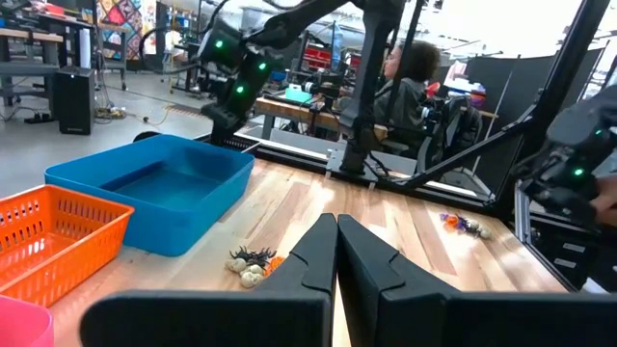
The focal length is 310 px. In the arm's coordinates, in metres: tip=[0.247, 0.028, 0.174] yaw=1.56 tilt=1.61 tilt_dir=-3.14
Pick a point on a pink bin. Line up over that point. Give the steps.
Pink bin: pixel (26, 319)
Where the gripper would land: below the picture
Error right in the picture ≈ -0.171 m
Error up in the picture ≈ 0.062 m
Picture right, in the arm's axes = (cos(yaw), sin(yaw)) = (cos(1.56), sin(1.56)) = (0.011, 1.000)
Picture up, in the arm's axes = (-sin(yaw), cos(yaw)) = (-1.000, 0.011)
Move = error right × picture right + error up × picture up = -0.171 × (0.011, 1.000) + 0.062 × (-1.000, 0.011) = (-0.064, -0.170) m
New position = tip + move = (0.247, 0.028) + (-0.064, -0.170) = (0.183, -0.142) m
Length of the move = √((-0.064)² + (-0.170)²) = 0.182 m
Lined up before the move (within 0.02 m)? 0.182 ≥ 0.02, so no
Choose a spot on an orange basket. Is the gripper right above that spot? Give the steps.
Orange basket: pixel (63, 226)
Where the gripper would land: below the picture
Error right in the picture ≈ -0.279 m
Error up in the picture ≈ 0.233 m
Picture right, in the arm's axes = (cos(yaw), sin(yaw)) = (cos(1.56), sin(1.56)) = (0.011, 1.000)
Picture up, in the arm's axes = (-sin(yaw), cos(yaw)) = (-1.000, 0.011)
Move = error right × picture right + error up × picture up = -0.279 × (0.011, 1.000) + 0.233 × (-1.000, 0.011) = (-0.236, -0.276) m
New position = tip + move = (0.247, 0.028) + (-0.236, -0.276) = (0.011, -0.248) m
Length of the move = √((-0.236)² + (-0.276)²) = 0.363 m
Lined up (within 0.02 m)? 0.363 ≥ 0.02, so no
